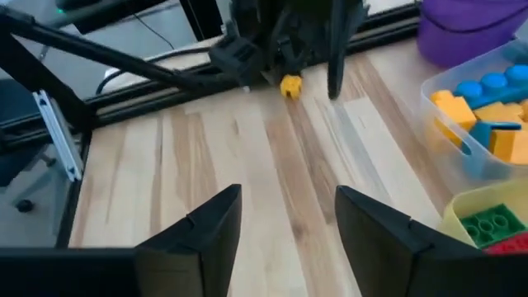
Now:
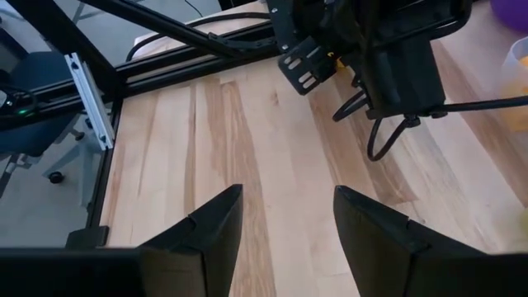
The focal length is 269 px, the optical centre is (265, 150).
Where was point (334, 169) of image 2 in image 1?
[286, 192]
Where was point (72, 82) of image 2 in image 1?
[40, 116]
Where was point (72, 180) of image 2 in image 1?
[42, 207]
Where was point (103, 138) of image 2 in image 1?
[72, 169]
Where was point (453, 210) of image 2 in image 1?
hidden
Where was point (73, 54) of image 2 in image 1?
[41, 90]
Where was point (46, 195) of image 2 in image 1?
[13, 224]
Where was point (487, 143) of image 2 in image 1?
[414, 164]
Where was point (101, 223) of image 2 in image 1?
hidden
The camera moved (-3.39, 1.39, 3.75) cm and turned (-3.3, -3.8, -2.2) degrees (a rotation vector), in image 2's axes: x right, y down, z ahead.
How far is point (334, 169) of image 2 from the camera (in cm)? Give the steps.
In image 1: (286, 192)
Lens distortion: small
Corrected for the turn = (286, 192) rotated by (3.3, 3.8, 2.2) degrees = (303, 178)
Shift in x = 303 − 334 = -31 px
Pixels from centre = 303 − 265 = 38 px
Depth = (focal length × move right − pixels from centre × move ahead) / shift = (269 × (-3.39) − 38 × 3.75) / (-31) = (-911.91 − 142.5) / (-31) = -1054.41 / (-31) = 34.0 cm
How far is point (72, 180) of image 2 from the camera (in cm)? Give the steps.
In image 1: (42, 207)
Lens distortion: small
Corrected for the turn = (42, 207) rotated by (3.3, 3.8, 2.2) degrees = (71, 181)
Shift in x = 71 − 72 = -1 px, too small to triangulate
Estimated depth ≈ 149.5 cm
